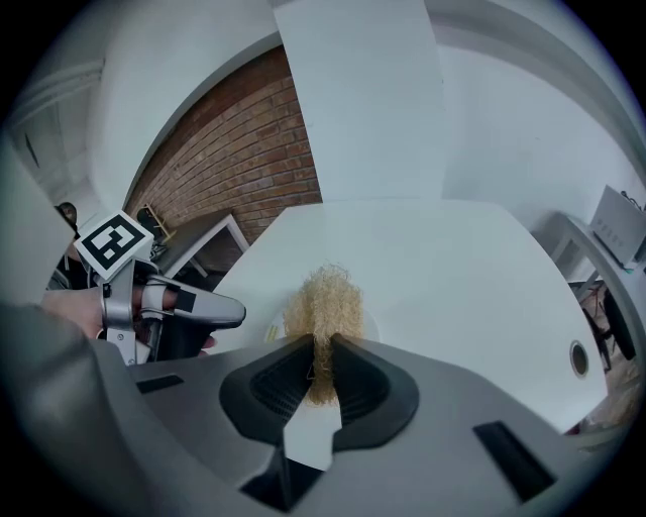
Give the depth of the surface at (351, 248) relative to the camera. 11.9 inches
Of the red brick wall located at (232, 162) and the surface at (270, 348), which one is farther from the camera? the red brick wall located at (232, 162)
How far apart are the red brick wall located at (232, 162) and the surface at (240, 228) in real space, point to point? 18.3 inches
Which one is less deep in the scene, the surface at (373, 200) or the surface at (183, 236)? the surface at (373, 200)
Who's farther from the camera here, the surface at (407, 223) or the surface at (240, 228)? the surface at (240, 228)
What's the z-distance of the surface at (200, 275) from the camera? 66.2 inches
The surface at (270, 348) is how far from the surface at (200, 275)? 89.8 inches
